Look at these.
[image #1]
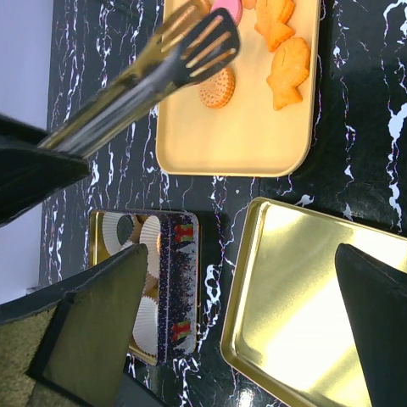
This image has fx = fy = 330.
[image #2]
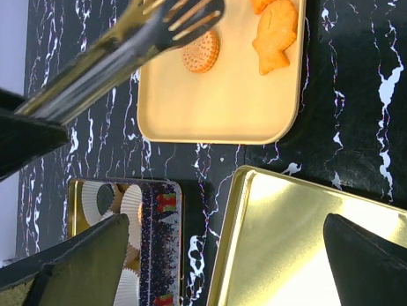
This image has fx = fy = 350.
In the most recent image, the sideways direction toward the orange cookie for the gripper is right.
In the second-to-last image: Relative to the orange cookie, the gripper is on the left.
